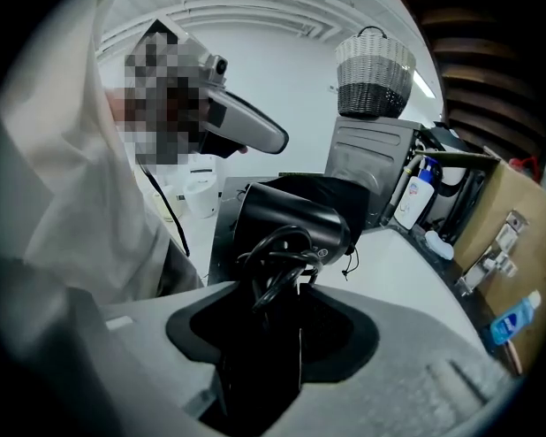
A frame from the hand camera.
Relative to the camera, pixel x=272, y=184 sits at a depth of 0.34 m.
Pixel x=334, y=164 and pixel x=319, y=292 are 0.87 m apart.
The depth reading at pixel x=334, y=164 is 0.77 m.
